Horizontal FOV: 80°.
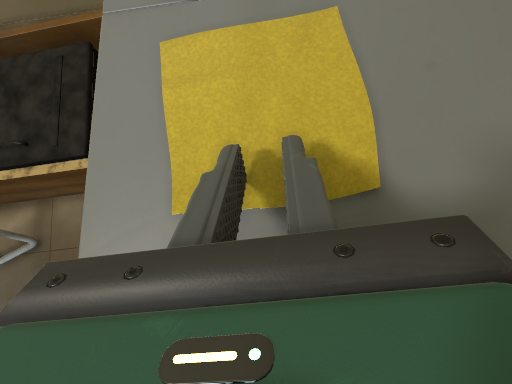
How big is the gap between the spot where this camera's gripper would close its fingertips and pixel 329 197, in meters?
0.05

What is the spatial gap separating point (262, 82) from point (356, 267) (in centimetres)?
18.3

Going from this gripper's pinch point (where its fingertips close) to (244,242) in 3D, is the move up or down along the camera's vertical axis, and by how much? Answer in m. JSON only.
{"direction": "down", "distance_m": 0.033}

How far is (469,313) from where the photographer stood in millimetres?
49

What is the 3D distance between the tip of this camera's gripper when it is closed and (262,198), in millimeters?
29

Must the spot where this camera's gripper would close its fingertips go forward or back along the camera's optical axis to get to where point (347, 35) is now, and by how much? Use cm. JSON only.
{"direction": "forward", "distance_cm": 3.3}

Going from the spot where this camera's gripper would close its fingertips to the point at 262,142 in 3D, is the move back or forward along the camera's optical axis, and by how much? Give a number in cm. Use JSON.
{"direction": "forward", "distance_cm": 2.5}

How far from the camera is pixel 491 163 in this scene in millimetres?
185

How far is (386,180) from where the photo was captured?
0.632 feet

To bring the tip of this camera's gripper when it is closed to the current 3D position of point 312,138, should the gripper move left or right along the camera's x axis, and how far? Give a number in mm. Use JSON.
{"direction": "right", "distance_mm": 33}

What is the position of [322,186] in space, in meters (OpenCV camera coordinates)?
(0.026, -0.002, 0.117)

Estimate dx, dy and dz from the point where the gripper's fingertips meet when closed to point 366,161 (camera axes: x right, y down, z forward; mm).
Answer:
(66, 1, 11)

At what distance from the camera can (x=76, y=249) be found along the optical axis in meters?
1.02

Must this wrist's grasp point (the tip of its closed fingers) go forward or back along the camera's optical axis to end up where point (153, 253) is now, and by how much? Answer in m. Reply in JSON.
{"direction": "back", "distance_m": 0.105}

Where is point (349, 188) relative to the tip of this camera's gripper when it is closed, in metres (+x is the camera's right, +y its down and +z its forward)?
(0.055, 0.018, 0.008)

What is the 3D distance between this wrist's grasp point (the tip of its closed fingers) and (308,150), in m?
0.04

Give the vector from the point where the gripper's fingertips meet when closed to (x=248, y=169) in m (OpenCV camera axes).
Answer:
(-0.010, 0.005, 0.022)

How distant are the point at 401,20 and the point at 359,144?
0.10m

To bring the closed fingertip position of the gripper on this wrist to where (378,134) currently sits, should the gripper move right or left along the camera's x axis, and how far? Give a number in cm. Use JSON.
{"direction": "right", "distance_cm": 7.6}
